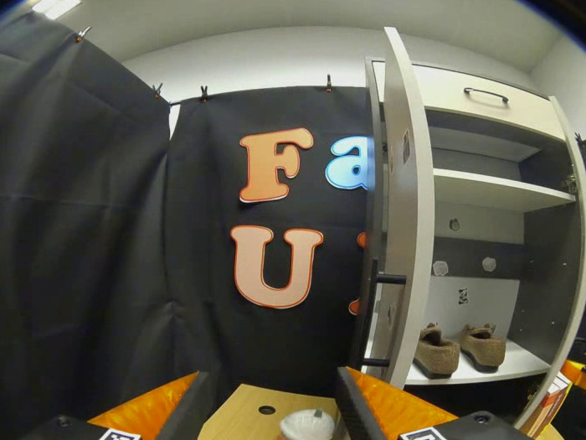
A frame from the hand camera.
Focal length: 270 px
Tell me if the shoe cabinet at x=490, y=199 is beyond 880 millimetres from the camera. No
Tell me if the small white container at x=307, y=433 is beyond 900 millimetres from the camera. No
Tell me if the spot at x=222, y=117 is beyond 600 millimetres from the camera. Yes
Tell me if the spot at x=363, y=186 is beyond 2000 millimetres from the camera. No
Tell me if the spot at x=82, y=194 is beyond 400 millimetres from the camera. Yes
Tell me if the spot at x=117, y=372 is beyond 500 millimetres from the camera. Yes
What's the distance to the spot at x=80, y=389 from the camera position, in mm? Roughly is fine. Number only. 512
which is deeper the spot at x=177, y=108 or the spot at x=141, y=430 spot at x=177, y=108
